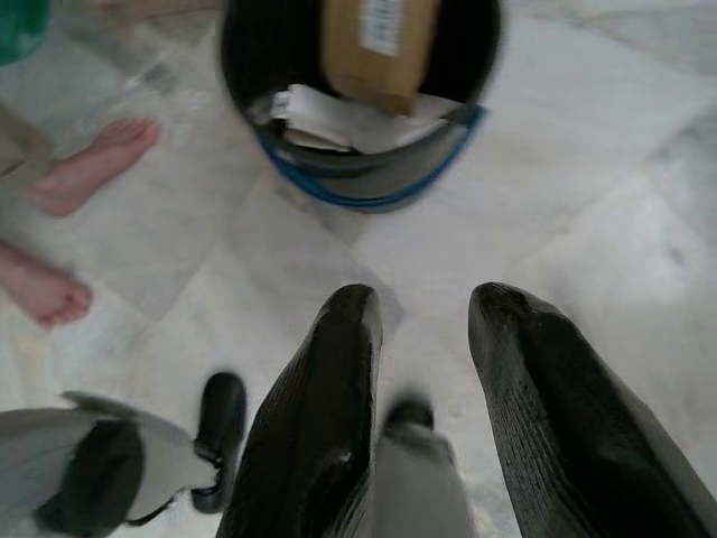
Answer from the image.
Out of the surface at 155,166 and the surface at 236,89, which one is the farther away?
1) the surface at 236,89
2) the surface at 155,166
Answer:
2
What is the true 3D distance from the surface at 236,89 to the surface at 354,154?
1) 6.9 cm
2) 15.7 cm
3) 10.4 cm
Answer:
2
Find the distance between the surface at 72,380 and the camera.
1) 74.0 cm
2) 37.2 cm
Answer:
1
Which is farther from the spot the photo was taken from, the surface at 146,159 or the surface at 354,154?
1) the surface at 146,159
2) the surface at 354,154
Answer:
1
